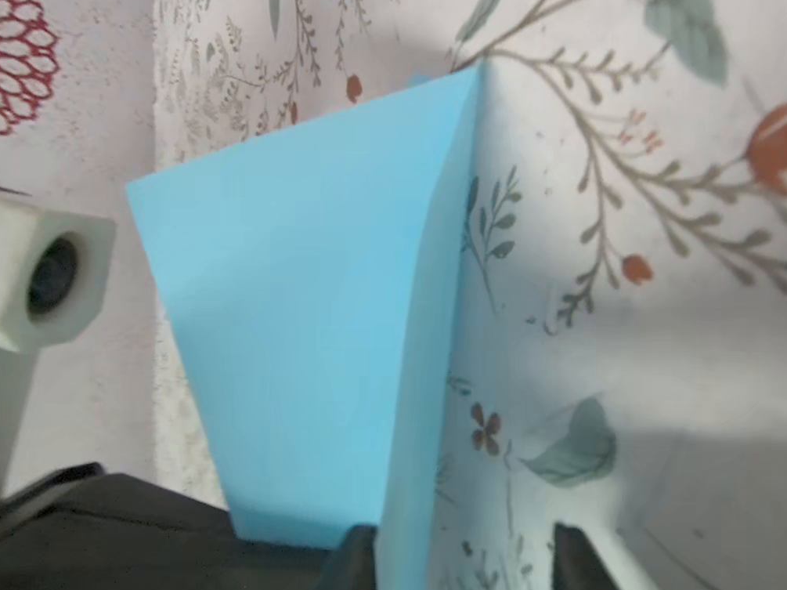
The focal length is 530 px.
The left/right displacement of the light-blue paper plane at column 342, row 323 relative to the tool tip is 28 millimeters left.
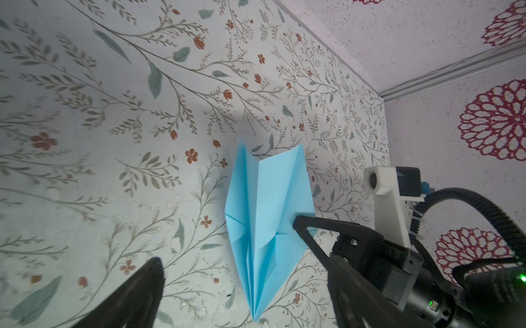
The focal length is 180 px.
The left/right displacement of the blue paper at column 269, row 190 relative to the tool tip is 26 millimeters right.
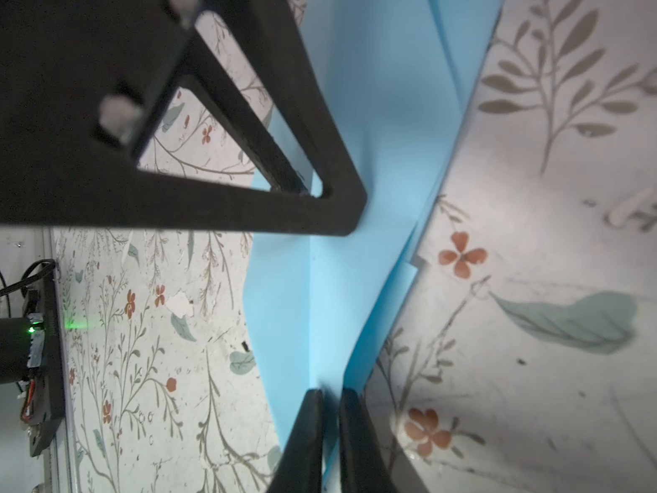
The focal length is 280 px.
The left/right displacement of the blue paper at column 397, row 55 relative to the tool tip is 26 millimeters right.
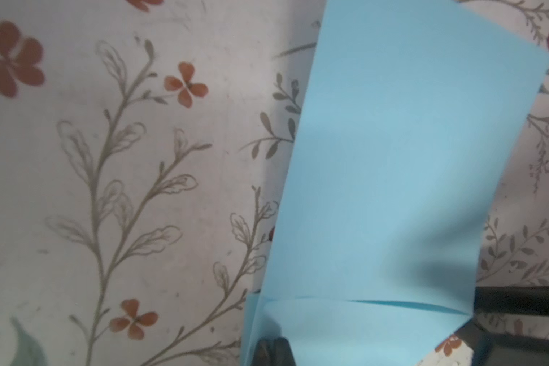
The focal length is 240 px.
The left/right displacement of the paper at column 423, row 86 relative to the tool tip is 58 millimeters right.
